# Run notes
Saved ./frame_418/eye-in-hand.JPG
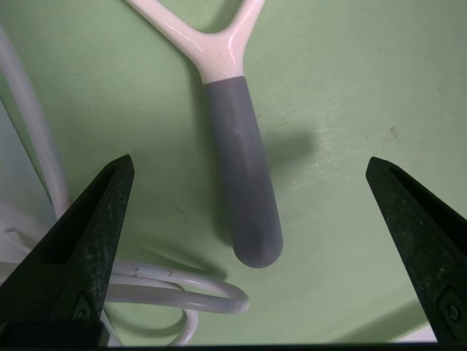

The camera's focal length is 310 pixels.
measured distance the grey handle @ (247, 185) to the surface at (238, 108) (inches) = 1.3
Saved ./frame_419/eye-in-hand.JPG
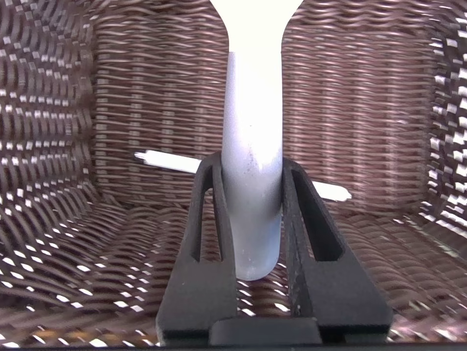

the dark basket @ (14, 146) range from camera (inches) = 5.6
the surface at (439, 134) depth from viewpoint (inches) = 8.6
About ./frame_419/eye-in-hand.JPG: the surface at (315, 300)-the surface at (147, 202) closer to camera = surface at (315, 300)
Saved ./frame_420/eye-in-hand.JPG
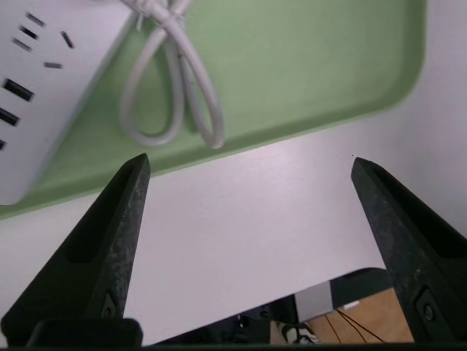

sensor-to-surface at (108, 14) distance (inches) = 5.8
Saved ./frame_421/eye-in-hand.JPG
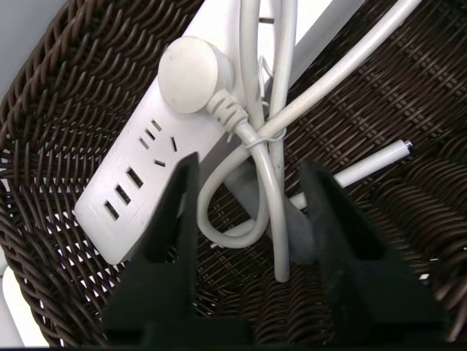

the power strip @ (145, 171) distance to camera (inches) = 6.4
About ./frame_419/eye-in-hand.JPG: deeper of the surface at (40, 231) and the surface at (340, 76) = surface at (340, 76)
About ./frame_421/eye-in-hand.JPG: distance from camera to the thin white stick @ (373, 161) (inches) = 6.8
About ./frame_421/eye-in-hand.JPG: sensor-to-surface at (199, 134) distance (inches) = 5.7
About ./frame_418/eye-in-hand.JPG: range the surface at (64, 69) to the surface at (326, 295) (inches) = 6.8
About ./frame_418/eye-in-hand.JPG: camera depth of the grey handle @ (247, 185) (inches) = 5.2
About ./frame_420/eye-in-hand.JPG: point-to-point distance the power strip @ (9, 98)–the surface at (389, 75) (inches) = 9.4
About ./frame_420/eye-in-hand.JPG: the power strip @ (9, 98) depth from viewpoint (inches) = 5.8
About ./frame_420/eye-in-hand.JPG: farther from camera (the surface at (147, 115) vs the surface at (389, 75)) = surface at (389, 75)
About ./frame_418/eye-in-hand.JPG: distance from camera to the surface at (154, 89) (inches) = 5.2
